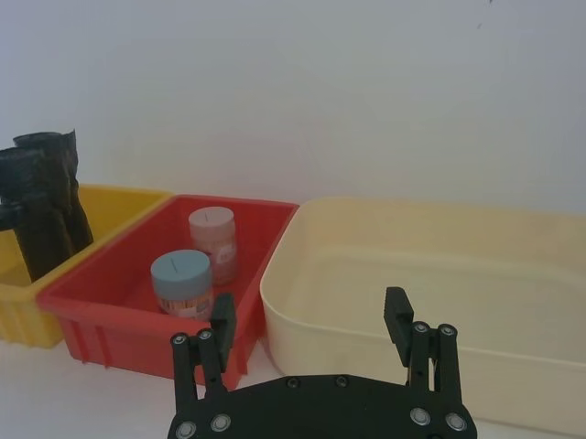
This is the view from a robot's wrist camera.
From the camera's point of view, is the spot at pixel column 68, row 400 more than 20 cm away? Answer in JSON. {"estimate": true}
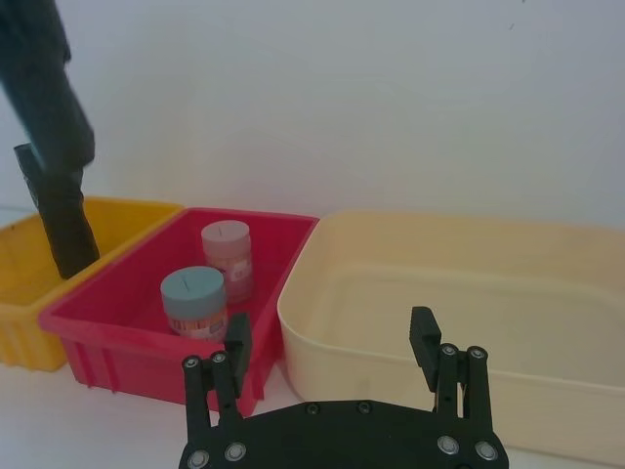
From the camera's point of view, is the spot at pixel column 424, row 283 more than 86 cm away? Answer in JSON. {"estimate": false}
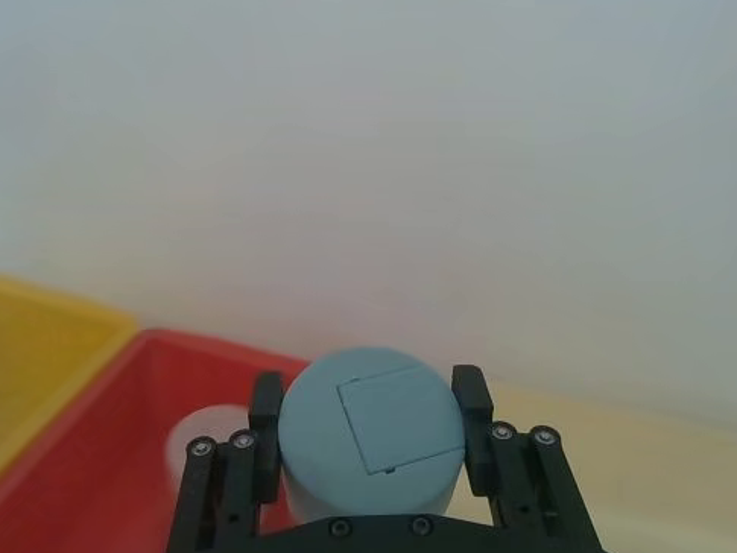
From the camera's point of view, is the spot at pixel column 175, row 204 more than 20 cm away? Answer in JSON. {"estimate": true}
